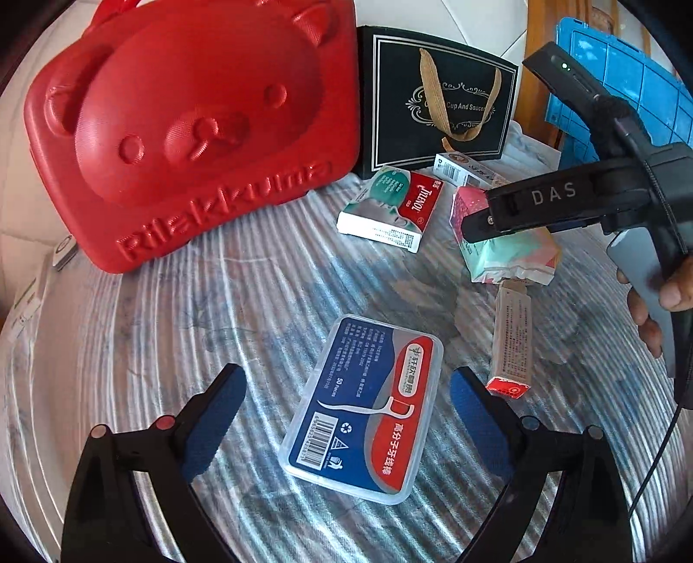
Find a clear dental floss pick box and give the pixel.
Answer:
(367,411)

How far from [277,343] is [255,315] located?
28 millimetres

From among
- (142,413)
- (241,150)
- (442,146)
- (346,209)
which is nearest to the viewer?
(142,413)

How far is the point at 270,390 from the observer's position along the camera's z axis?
0.455ft

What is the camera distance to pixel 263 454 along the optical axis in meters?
0.12

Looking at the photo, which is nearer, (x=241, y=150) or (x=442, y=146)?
(x=241, y=150)

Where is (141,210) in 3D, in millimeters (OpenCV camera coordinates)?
(-152, -62, 149)

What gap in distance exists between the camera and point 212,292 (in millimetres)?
184

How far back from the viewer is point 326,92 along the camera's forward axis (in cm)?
16.8

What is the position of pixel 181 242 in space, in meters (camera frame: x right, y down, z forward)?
(-0.144, -0.045, 0.201)

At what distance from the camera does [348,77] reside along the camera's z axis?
0.552 ft

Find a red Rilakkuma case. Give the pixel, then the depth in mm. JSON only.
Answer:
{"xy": [190, 125], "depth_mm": 123}

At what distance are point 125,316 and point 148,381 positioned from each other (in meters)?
0.07

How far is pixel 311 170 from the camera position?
8.60 inches

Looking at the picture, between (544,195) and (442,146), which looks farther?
(442,146)

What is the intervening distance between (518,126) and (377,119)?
555 mm

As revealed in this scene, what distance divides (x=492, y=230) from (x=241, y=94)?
0.18 m

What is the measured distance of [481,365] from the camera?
144 millimetres

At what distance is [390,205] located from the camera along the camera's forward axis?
0.22 m
